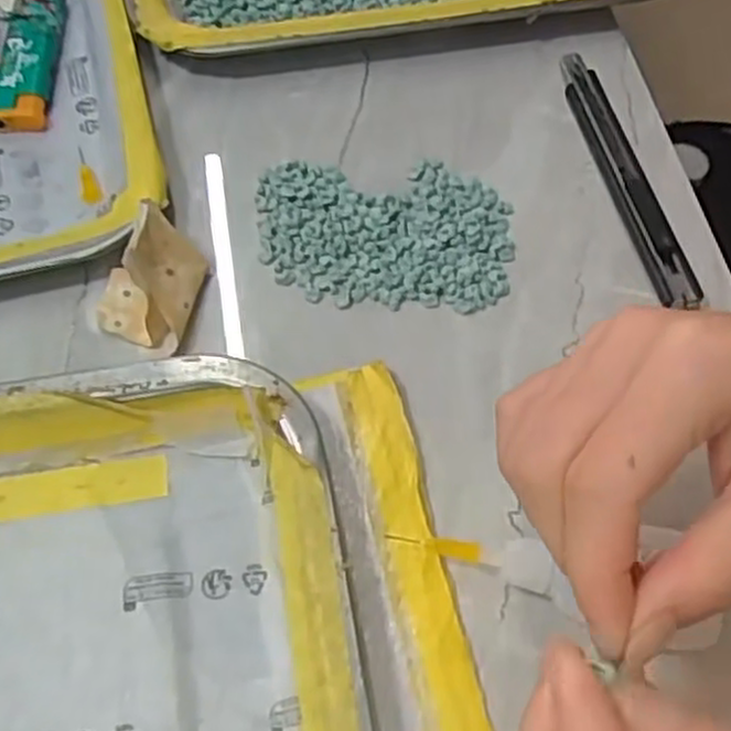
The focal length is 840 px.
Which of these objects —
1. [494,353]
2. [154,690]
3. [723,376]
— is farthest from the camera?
[494,353]

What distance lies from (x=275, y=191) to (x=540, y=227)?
11.1cm

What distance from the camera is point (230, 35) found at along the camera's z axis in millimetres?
375

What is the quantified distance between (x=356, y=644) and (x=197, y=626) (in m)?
0.05

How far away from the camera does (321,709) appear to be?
0.802 ft

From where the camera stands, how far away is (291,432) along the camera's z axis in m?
0.28

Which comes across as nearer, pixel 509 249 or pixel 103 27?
pixel 509 249

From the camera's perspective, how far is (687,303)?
32.2 centimetres

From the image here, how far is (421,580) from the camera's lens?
10.96 inches

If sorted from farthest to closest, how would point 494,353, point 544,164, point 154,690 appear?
point 544,164, point 494,353, point 154,690

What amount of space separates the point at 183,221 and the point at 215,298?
0.130 feet

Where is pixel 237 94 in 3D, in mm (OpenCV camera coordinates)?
(-58, -124, 386)

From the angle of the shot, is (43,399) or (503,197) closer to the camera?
(43,399)

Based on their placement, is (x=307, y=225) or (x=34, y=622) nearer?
(x=34, y=622)

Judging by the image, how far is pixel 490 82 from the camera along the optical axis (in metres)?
0.39

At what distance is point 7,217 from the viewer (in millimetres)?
350

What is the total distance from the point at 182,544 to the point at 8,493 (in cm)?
6.4

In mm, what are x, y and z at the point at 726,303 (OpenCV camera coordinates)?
(146, -25, 341)

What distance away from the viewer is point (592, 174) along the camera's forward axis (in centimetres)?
35.9

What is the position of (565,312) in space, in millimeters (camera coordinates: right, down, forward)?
(78, -21, 329)

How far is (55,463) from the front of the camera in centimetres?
29.2

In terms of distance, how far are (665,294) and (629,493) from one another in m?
0.16

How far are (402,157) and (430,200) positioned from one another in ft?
0.09
